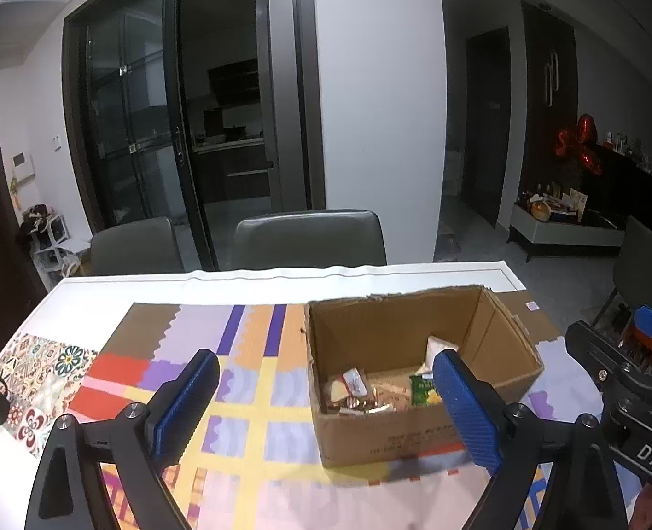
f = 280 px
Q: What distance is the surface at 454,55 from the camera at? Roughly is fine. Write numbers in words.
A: ninety-seven inches
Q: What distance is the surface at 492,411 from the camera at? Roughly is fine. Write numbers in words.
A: three inches
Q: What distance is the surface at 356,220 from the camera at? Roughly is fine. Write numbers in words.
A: twenty-seven inches
